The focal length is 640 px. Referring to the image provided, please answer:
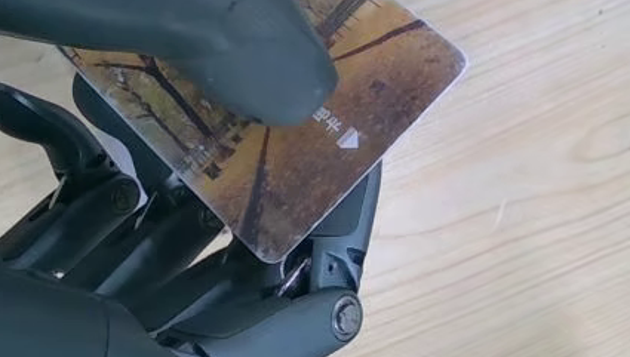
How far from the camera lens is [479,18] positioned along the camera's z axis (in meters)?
0.238

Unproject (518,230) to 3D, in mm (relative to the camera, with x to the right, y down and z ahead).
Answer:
(89, 23, 280)

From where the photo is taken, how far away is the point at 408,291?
0.277 metres

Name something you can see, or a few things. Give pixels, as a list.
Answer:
- ID card (374, 88)

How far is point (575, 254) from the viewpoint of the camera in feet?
0.962

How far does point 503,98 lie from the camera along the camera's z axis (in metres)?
0.254

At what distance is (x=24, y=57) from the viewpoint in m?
0.204

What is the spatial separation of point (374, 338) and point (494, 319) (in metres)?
0.059

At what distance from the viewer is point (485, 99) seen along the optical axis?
25.1 centimetres

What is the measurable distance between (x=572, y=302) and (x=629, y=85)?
0.106 m

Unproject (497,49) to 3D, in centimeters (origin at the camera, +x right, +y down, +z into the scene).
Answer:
(7.0, -4.9, 24.5)

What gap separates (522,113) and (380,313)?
103 millimetres

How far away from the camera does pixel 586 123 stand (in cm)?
26.8

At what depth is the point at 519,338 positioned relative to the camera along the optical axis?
0.304 meters
